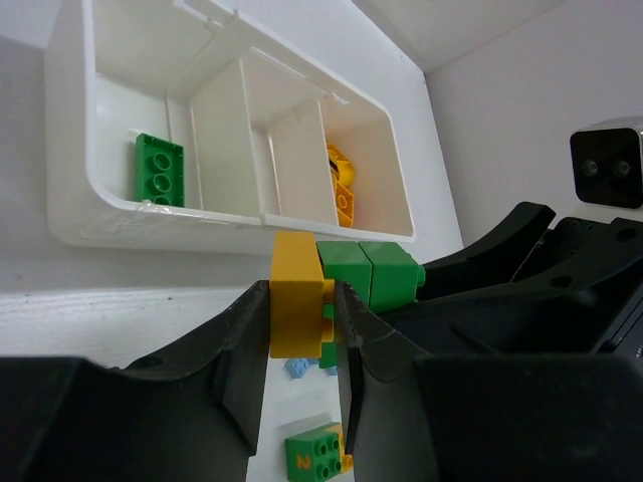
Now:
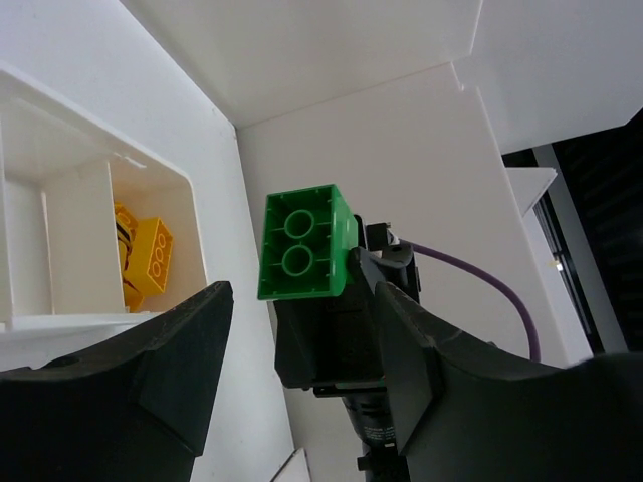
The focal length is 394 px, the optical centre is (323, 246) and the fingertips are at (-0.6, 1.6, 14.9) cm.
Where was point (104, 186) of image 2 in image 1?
[317, 123]
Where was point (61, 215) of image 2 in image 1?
[284, 152]
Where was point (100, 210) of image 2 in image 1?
[315, 144]
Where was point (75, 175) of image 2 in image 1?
[293, 117]
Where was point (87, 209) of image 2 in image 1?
[304, 144]
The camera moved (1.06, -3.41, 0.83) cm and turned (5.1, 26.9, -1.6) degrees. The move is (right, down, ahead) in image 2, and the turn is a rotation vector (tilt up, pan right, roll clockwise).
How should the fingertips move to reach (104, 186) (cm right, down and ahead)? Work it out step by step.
In image 1: (317, 123)
Lens distortion: small
Corrected for the turn = (317, 123) rotated by (-5.1, -26.9, 1.6) degrees = (122, 145)
Disparity in y = 145 − 186 = -41 px
Pixels from centre = 145 − 246 = -101 px
Depth = (focal length × move down − pixels from centre × move ahead) ÷ disparity = (394 × (-3.41) − (-101) × 0.83) ÷ (-41) = (-1343.54 − (-83.83)) ÷ (-41) = -1259.71 ÷ (-41) = 30.7 cm
Right of the camera ≈ -17.2 cm
Down from the camera ≈ -4.8 cm
Offset = (right, down, depth) − fingertips = (-17.2, -4.8, 30.7) − (-0.6, 1.6, 14.9) = (-16.6, -6.4, 15.8) cm
Between the fingers? no
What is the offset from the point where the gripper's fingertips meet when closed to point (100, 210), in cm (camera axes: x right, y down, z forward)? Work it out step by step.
In image 1: (315, 144)
Lens distortion: small
Corrected for the turn = (315, 144) rotated by (-5.1, -26.9, 1.6) degrees = (118, 168)
Disparity in y = 168 − 210 = -42 px
Pixels from centre = 168 − 246 = -78 px
Depth = (focal length × move down − pixels from centre × move ahead) ÷ disparity = (394 × (-3.41) − (-78) × 0.83) ÷ (-42) = (-1343.54 − (-64.74)) ÷ (-42) = -1278.8 ÷ (-42) = 30.4 cm
Right of the camera = (x − centre x) × depth ÷ focal length = (100 − 323) × 30.4 ÷ 394 = -17.2 cm
Down from the camera = (y − centre y) × depth ÷ focal length = (210 − 246) × 30.4 ÷ 394 = -2.8 cm
Offset = (right, down, depth) − fingertips = (-17.2, -2.8, 30.4) − (-0.6, 1.6, 14.9) = (-16.6, -4.4, 15.5) cm
Between the fingers? no
